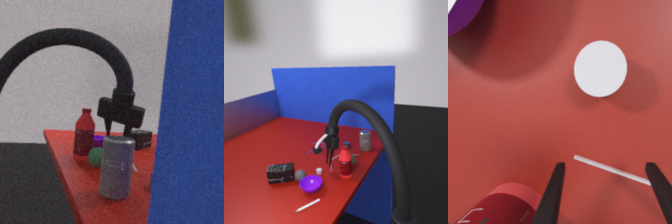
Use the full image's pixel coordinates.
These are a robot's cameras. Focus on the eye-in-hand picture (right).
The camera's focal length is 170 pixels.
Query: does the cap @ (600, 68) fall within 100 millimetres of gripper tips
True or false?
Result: true
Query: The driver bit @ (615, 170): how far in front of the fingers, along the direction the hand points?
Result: 1.9 centimetres
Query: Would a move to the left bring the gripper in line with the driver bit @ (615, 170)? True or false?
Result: false
